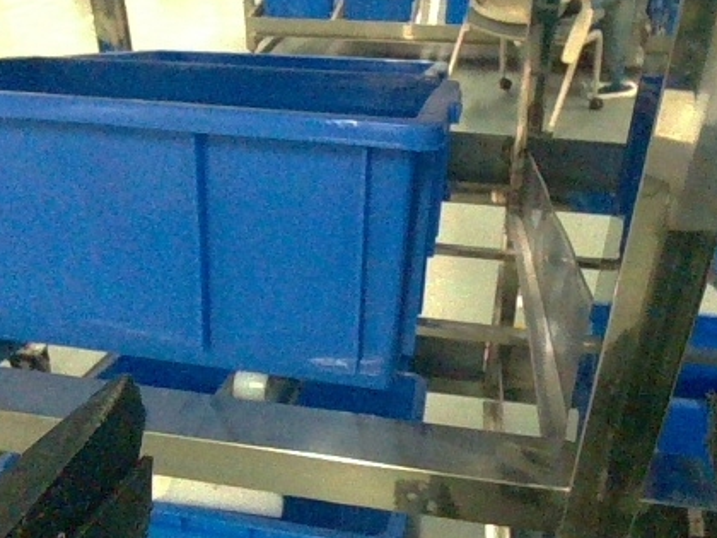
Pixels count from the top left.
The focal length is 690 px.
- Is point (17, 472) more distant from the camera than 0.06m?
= yes
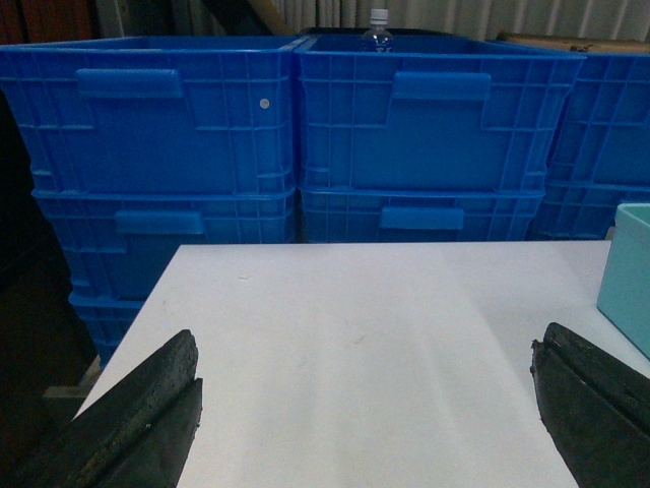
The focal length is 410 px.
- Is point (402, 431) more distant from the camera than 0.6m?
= no
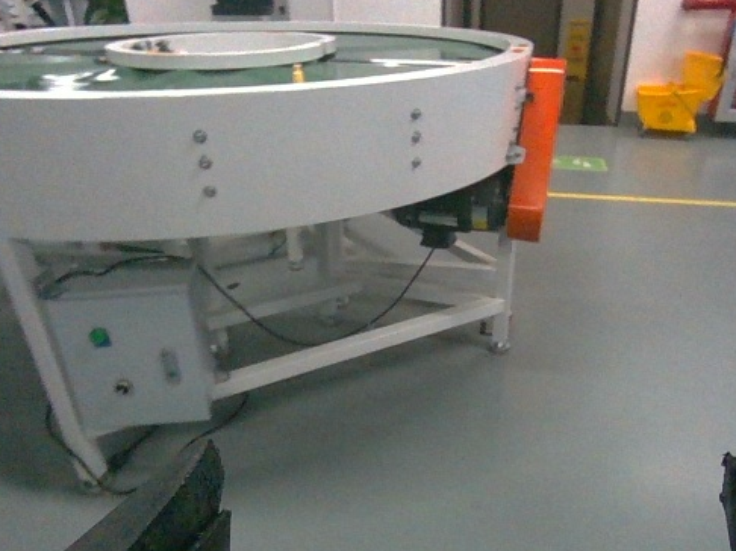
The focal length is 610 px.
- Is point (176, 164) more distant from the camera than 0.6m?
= yes
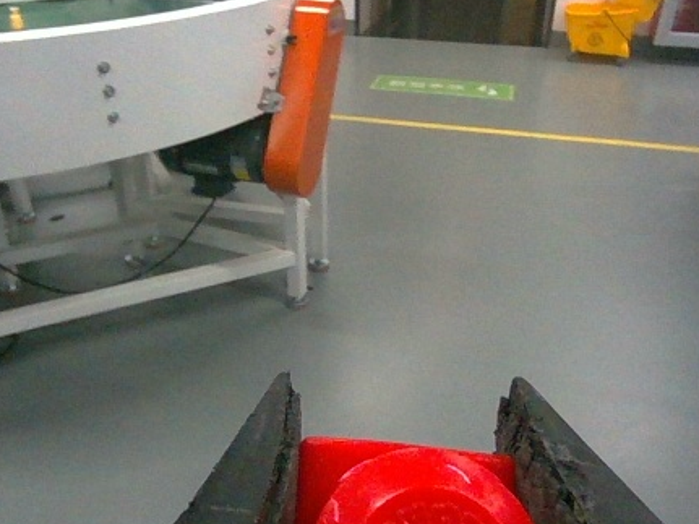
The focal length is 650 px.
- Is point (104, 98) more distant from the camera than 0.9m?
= yes
